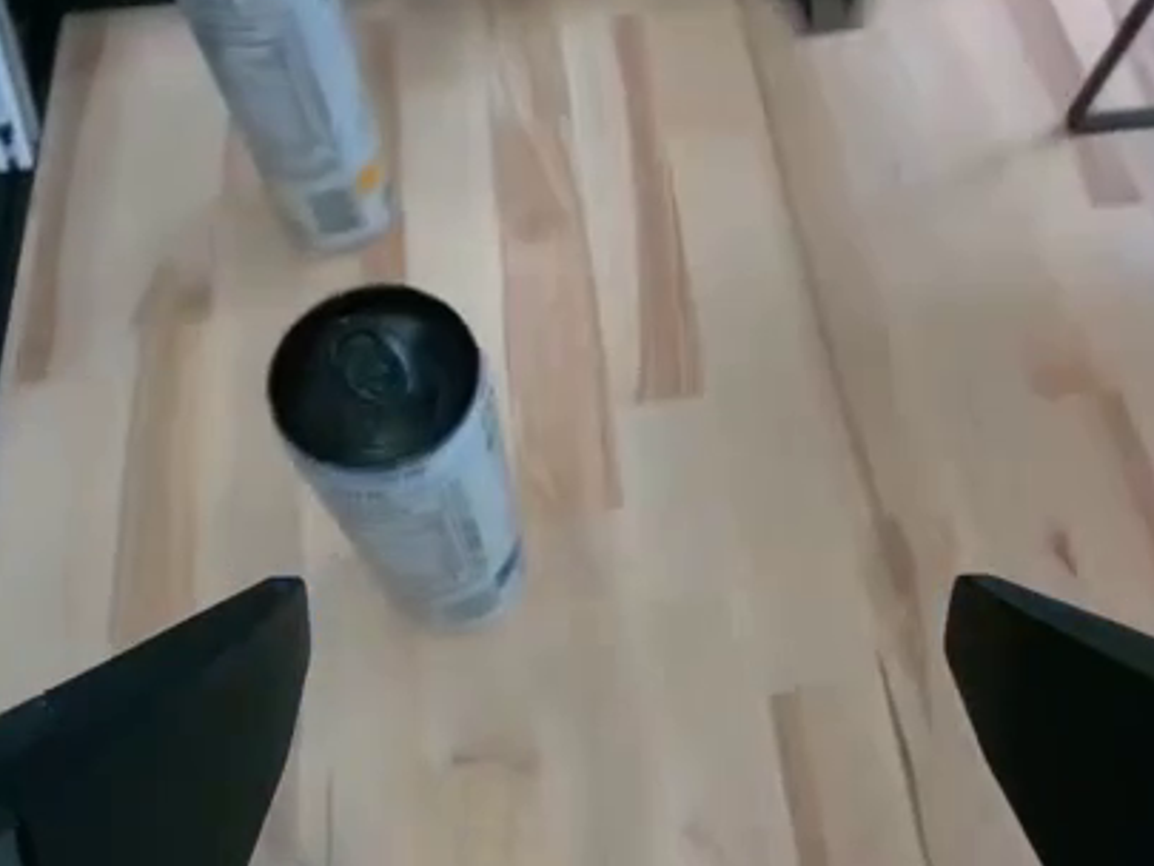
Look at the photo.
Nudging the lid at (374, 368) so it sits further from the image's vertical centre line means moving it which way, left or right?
Left.
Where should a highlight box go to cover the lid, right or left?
Left.
